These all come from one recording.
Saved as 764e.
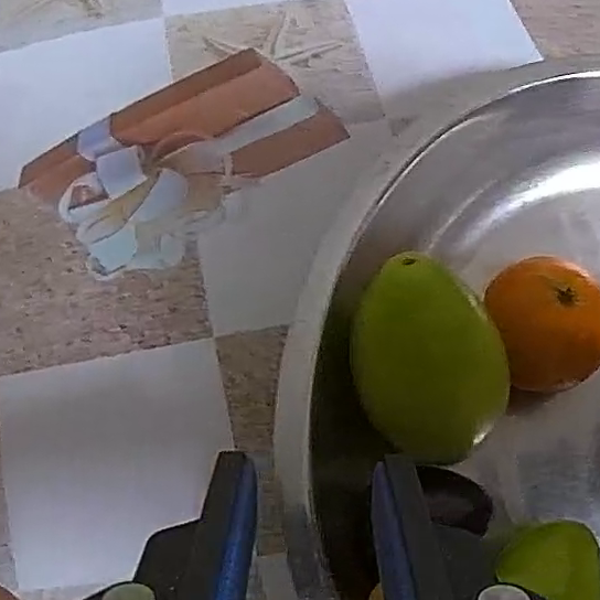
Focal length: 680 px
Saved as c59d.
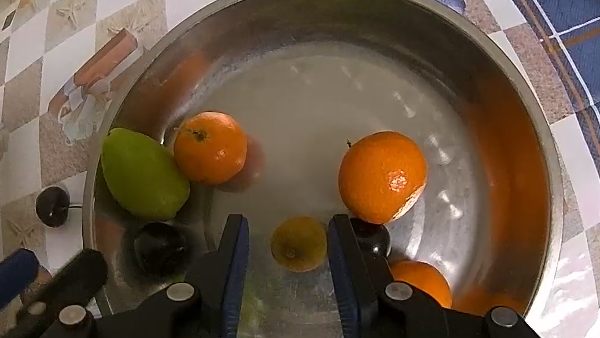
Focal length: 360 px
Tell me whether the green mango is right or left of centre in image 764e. Right
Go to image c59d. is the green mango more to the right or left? Left
